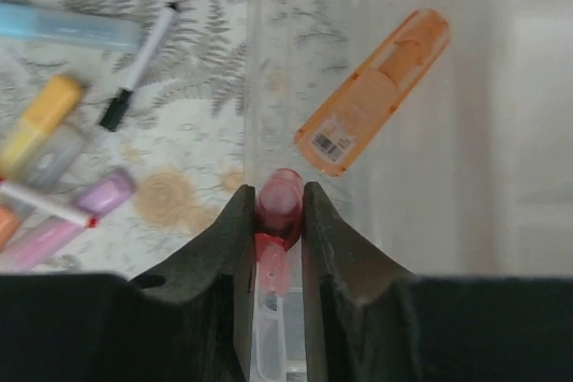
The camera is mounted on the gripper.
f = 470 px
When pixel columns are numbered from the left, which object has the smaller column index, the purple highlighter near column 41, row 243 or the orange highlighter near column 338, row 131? the purple highlighter
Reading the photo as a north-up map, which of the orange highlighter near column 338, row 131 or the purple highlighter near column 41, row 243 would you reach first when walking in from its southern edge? the purple highlighter
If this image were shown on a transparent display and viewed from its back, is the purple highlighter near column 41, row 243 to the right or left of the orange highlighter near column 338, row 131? right
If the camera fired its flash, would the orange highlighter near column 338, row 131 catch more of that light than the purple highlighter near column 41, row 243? yes
